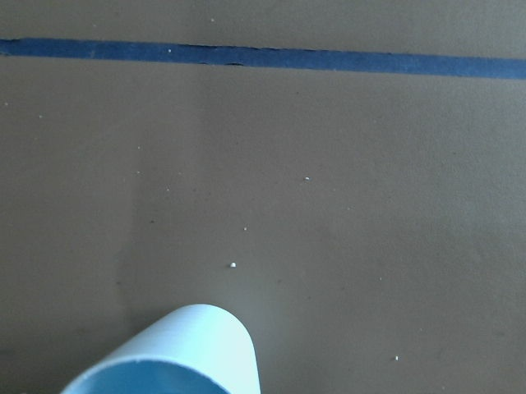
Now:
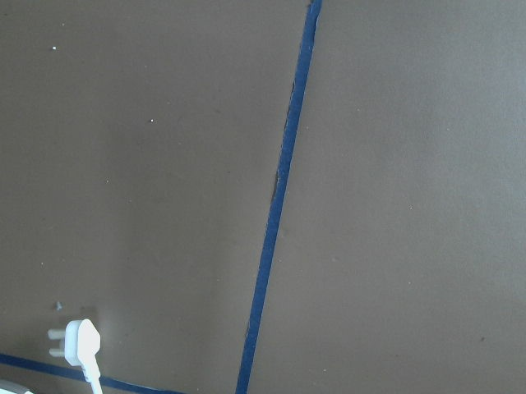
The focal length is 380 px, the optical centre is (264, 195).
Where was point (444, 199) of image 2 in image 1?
out of view
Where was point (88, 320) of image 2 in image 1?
out of view
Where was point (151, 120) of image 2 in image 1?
[394, 356]
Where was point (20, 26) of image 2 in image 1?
[175, 237]
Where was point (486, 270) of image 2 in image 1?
out of view
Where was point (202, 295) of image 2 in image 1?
out of view
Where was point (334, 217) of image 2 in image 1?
out of view
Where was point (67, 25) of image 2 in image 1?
[251, 228]
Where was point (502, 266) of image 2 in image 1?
out of view
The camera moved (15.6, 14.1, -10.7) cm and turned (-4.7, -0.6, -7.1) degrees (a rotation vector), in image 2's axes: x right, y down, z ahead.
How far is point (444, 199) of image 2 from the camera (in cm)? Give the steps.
In image 1: out of view, so can't triangulate
Depth ≈ 31.0 cm
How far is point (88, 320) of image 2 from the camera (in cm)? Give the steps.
In image 1: out of view, so can't triangulate
Depth ≈ 33.1 cm
